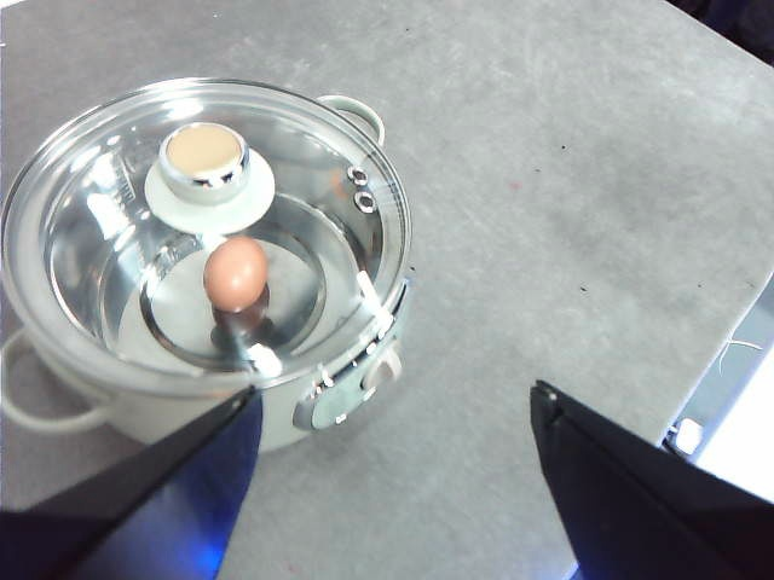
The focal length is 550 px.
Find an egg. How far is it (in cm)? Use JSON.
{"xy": [237, 265], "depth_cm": 37.2}
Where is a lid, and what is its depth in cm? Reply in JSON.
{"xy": [103, 265], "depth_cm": 38.2}
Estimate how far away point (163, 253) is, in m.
0.427
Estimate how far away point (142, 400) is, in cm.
29.1
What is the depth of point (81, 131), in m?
0.356
